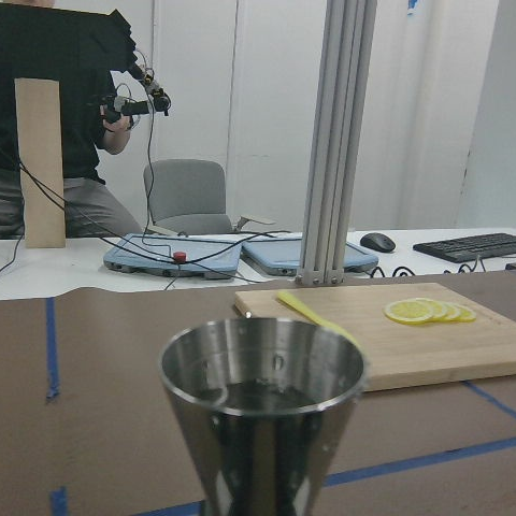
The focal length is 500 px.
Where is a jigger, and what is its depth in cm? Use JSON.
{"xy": [264, 391], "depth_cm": 13.8}
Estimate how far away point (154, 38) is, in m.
2.384
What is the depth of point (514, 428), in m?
0.439
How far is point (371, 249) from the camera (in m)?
1.395
